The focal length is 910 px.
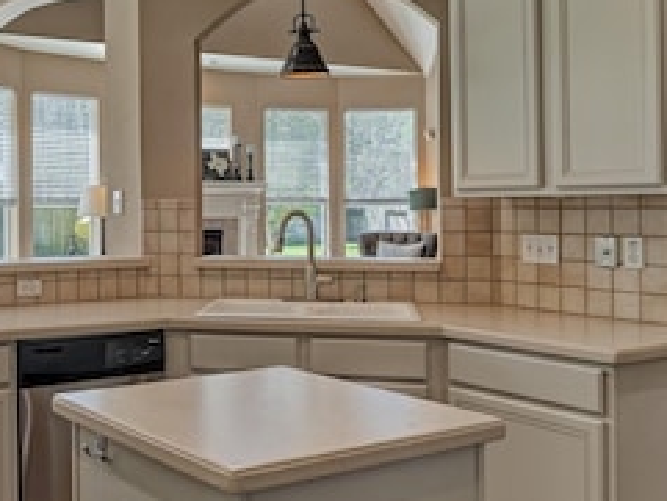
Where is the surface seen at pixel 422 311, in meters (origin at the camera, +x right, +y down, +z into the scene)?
(0.31, 0.23, 3.76)

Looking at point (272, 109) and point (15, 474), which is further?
point (272, 109)

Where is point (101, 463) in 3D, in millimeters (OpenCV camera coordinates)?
(-504, 464, 1942)

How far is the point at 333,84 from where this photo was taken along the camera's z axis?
9857mm

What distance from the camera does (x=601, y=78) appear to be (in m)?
3.28

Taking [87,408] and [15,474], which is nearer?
[87,408]

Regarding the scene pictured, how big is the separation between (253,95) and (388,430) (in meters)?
7.99

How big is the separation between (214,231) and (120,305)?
16.5 feet

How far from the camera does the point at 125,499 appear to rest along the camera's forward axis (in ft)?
6.16

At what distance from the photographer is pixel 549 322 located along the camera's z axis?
348cm

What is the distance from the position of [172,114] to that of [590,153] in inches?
70.3

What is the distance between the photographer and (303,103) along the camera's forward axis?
9774 millimetres

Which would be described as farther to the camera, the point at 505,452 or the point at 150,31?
the point at 150,31

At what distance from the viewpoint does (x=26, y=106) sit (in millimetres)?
7467

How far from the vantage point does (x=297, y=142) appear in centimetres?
982

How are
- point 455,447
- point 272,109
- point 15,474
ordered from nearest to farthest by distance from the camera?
point 455,447 < point 15,474 < point 272,109

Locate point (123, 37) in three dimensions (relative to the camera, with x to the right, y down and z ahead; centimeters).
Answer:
(-99, -101, 419)

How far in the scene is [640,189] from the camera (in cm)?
321

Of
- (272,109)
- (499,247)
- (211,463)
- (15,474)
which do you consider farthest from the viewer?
(272,109)

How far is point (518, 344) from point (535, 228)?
83cm

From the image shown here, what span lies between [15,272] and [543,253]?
211cm

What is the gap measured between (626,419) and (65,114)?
6054 millimetres

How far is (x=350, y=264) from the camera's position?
4001 millimetres
